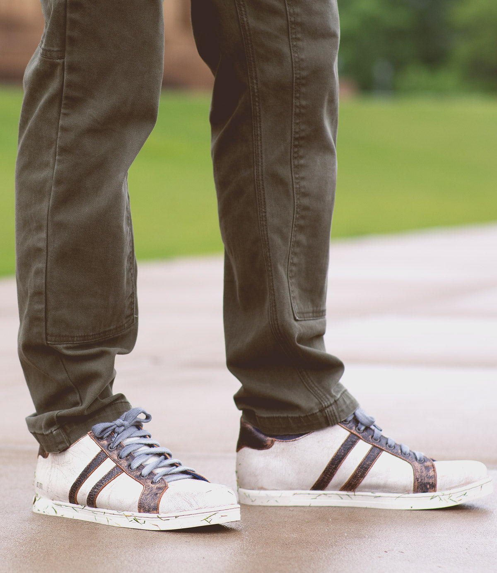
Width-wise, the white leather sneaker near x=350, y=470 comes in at 0.11 metres.
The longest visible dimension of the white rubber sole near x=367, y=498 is 0.29 metres.
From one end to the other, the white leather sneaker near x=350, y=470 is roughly 0.30 metres.
